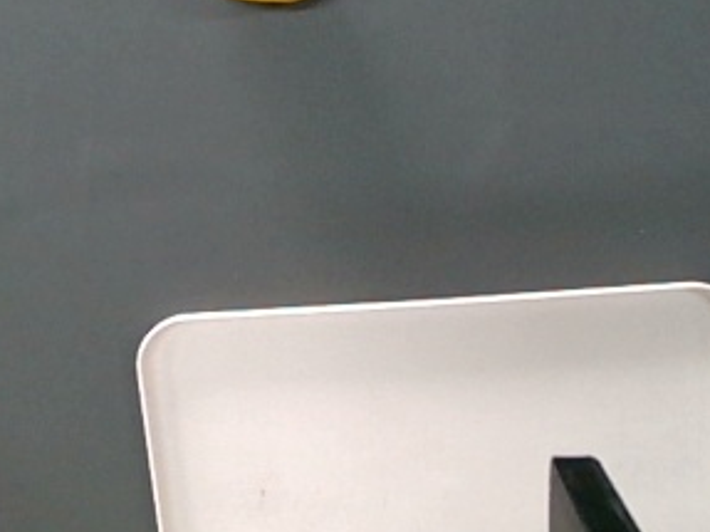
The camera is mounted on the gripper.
What depth would a depth sensor at the camera report for the spot at pixel (35,486) (m)?
0.65
How far from the camera would you say the spot at pixel (476,288) is (m)?
0.60
how far away is the spot at pixel (355,92) from the spot at pixel (179,506)
Give it in m.
0.30
